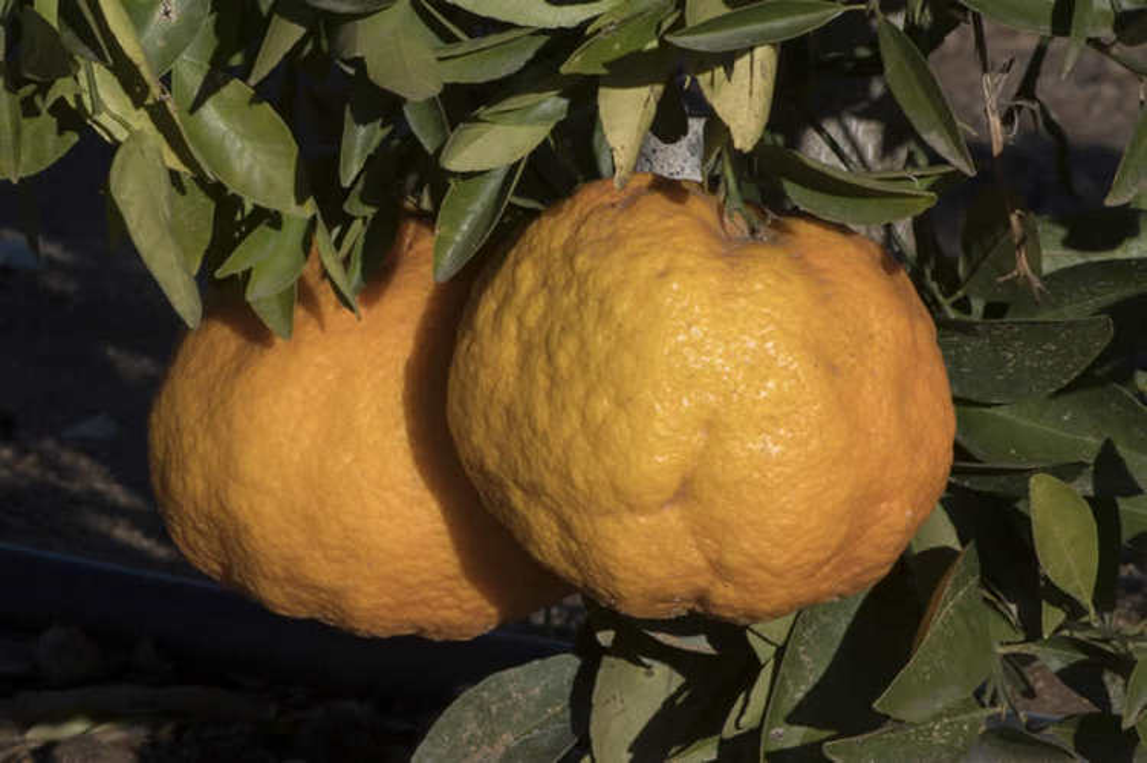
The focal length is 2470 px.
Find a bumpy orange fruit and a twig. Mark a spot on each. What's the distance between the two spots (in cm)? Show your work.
Bumpy orange fruit: at (701, 405), depth ≈ 64.3 cm
Twig: at (996, 162), depth ≈ 70.1 cm
Offset in the image plane ≈ 11.1 cm
Depth offset = 70.1 - 64.3 = 5.8 cm
Straight-line distance = sqrt(offset in the image plane^2 + depth offset^2) = sqrt(11.1^2 + 5.8^2) = 12.5 cm
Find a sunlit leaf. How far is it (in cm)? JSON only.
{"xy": [239, 136], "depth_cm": 69.5}
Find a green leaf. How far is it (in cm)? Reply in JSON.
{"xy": [153, 220], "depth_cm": 66.7}
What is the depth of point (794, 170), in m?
0.680
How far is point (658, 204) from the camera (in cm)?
67.3
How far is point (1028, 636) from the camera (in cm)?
75.6
